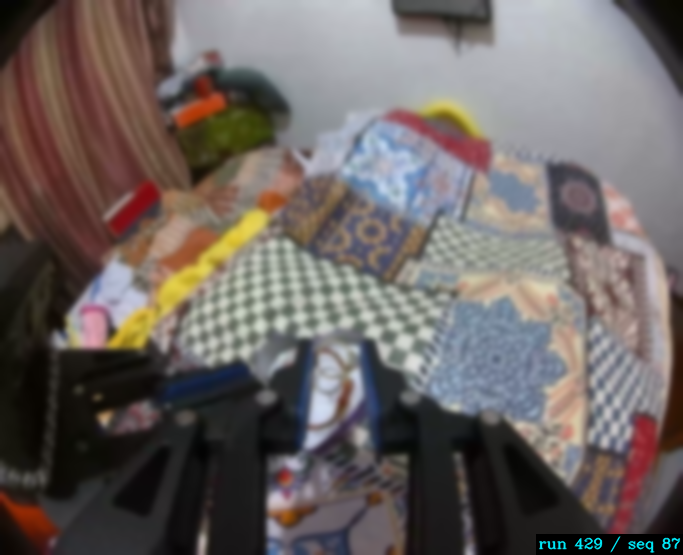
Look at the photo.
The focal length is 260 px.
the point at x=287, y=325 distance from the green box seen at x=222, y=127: 1.347 m
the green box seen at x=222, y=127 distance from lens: 1.138 m
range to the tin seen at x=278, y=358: 0.217 m
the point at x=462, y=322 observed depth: 0.218 m
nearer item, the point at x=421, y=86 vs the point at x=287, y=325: the point at x=287, y=325
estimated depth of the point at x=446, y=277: 0.291 m
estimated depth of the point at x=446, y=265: 0.311 m
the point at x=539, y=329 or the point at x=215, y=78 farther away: the point at x=215, y=78
